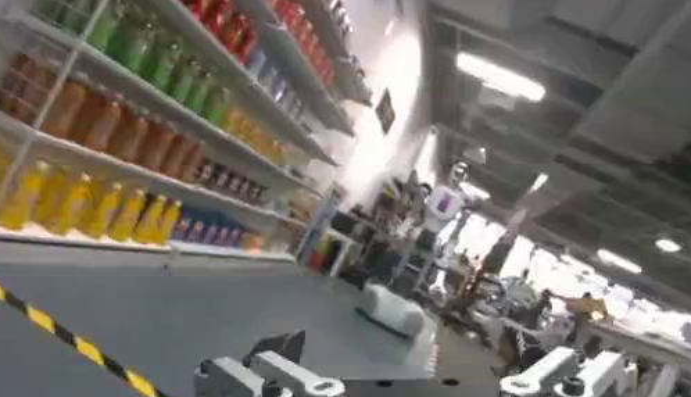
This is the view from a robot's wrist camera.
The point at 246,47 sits 2.42 m from the camera.
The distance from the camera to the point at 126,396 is 1.16 m.
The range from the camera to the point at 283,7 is 2.65 m.
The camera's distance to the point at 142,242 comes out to 2.35 m.
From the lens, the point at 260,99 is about 2.80 m away.
